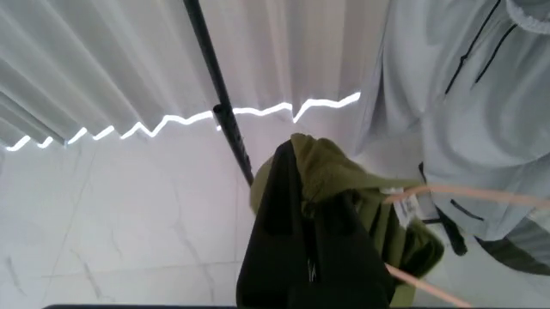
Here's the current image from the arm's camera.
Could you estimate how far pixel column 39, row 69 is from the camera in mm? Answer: 1148
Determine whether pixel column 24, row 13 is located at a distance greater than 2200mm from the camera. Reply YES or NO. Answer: NO.
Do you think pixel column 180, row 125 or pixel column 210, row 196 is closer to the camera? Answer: pixel column 210, row 196
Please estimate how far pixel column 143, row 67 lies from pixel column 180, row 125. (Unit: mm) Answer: 372
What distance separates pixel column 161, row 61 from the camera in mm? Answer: 1192
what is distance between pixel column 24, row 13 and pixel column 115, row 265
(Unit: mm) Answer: 1000
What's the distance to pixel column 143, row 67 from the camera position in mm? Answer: 1215
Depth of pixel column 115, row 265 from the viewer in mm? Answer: 1148
